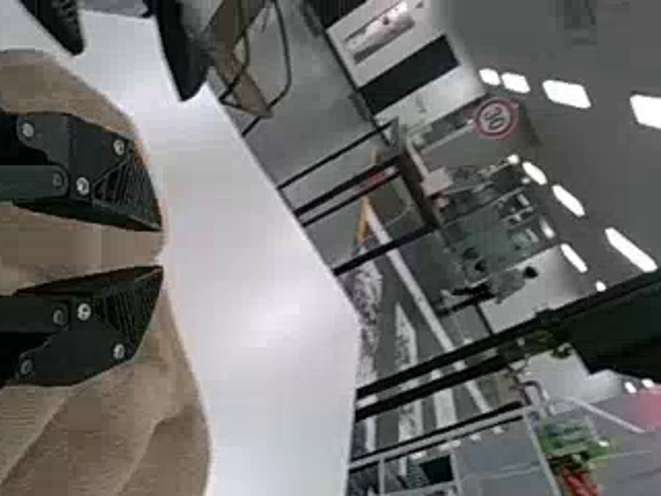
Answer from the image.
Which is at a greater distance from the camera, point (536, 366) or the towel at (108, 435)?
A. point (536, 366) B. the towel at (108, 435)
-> A
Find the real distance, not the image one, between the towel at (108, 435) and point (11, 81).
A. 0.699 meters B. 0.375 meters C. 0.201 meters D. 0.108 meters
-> C
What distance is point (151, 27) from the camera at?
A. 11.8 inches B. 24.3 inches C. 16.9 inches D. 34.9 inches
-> B
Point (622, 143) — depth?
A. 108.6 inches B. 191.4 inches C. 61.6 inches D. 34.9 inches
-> B
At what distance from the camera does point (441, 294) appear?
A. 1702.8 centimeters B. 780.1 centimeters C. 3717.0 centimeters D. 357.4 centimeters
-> B
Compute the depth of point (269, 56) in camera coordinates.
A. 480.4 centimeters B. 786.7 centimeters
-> A
